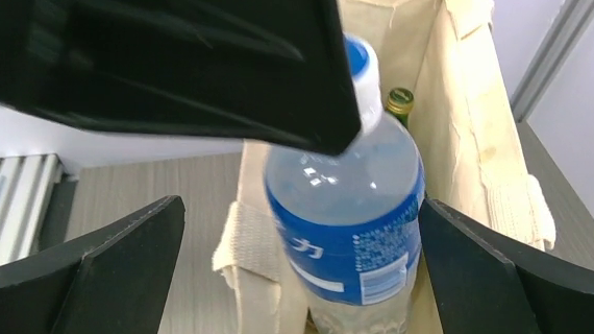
With one ping from a sonar on the camera, would it pick up the echo off the blue-capped bottle at (x=345, y=210) before the one off the green bottle at (x=401, y=98)?
Yes
Suppose the blue-capped bottle at (x=345, y=210) and the green bottle at (x=401, y=98) were shifted, keeping their distances from the camera, so it looked straight through both. Which would be at the back, the green bottle at (x=401, y=98) or the blue-capped bottle at (x=345, y=210)?
The green bottle
